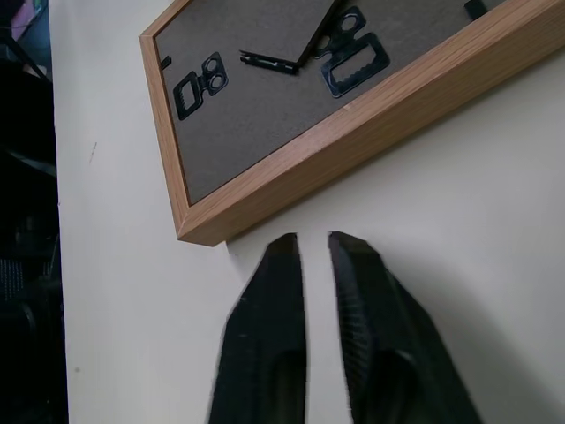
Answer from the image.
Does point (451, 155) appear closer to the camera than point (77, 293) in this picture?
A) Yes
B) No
A
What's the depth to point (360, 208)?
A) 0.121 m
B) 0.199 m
A
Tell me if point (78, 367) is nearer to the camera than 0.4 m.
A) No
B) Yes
B
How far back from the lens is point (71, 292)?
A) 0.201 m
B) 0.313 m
A
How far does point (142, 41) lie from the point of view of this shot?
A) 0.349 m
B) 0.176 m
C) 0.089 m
B
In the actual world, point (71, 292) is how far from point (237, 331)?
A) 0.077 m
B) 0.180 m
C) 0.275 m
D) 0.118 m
B
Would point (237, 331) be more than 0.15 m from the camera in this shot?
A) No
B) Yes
A
